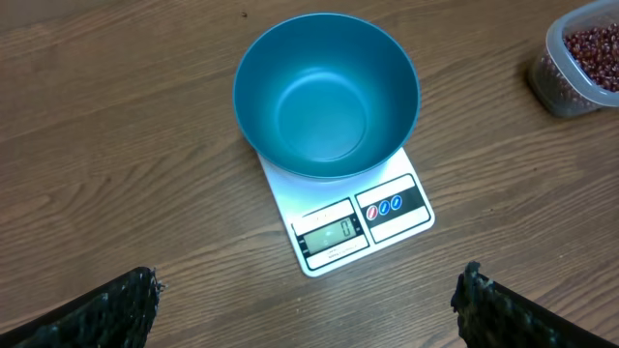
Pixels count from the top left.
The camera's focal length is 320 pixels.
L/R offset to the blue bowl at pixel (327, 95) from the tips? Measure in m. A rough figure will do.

Right 0.02 m

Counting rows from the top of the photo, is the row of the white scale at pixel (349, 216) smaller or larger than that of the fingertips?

Smaller

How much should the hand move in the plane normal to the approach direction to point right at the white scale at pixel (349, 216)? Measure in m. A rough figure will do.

Right 0.04 m; down 0.11 m

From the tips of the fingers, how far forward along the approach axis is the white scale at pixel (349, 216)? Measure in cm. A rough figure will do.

21 cm

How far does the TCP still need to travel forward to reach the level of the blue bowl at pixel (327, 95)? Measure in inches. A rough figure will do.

11 in

